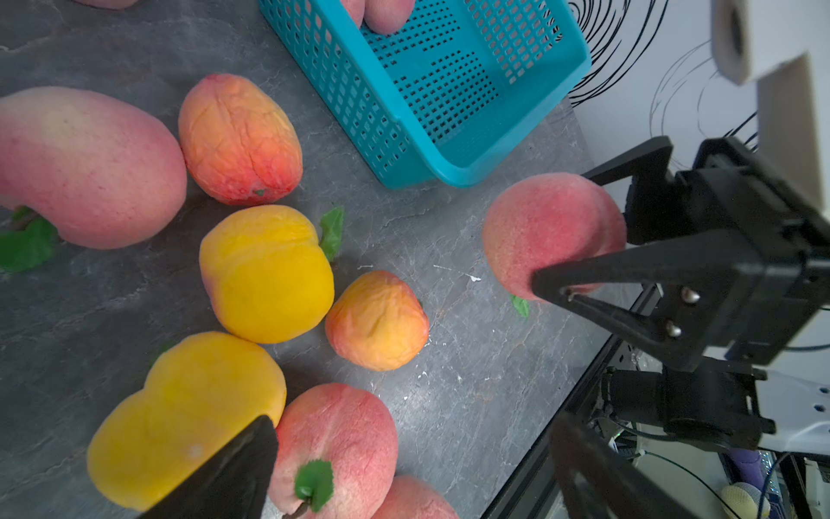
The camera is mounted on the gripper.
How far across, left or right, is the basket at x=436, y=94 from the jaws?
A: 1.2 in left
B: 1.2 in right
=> B
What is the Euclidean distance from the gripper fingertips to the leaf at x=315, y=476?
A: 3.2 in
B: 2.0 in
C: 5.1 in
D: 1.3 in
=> A
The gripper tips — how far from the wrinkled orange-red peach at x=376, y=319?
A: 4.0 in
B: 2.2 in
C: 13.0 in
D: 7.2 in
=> A
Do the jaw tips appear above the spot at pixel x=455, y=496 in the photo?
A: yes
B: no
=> A
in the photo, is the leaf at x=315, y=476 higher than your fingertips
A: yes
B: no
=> B
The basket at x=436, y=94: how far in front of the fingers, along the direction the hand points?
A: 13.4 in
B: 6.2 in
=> A
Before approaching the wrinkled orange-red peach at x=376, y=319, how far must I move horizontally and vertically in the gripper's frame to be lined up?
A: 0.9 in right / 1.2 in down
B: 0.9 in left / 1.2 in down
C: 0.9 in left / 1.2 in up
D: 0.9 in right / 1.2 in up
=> B
